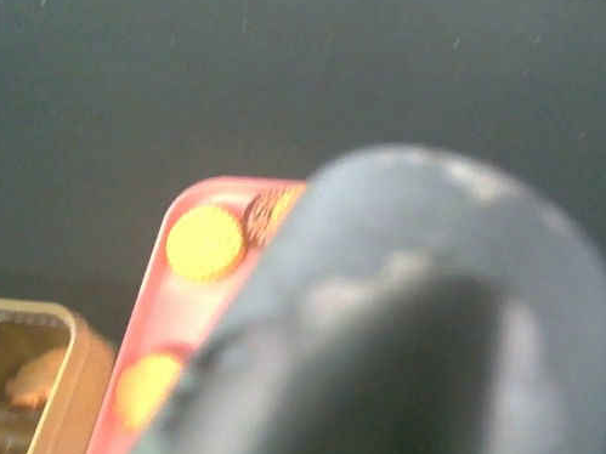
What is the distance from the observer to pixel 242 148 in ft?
1.23

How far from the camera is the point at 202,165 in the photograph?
37.1cm

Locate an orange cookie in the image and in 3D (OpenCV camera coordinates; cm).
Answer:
(205, 242), at (-5.7, 0.9, 32.2)

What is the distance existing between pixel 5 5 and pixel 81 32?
9.1 centimetres

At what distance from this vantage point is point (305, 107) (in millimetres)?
389

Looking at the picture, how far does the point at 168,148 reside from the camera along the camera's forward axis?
1.255 ft

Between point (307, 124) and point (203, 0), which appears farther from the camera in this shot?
point (203, 0)

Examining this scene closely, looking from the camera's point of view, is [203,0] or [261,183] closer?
[261,183]

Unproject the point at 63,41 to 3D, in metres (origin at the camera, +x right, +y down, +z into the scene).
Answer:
(-0.198, -0.154, 0.459)

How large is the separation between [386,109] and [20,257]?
262 mm

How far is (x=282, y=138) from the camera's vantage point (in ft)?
1.23

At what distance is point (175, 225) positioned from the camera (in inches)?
13.01

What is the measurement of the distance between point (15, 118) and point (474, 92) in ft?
1.13

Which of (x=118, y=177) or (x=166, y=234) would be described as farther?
(x=118, y=177)

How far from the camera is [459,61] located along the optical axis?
0.40m

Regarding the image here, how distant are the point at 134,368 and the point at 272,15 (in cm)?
30.9

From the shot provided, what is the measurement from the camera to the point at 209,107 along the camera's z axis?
0.40m

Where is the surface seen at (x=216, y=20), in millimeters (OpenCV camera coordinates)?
(-71, -175, 453)
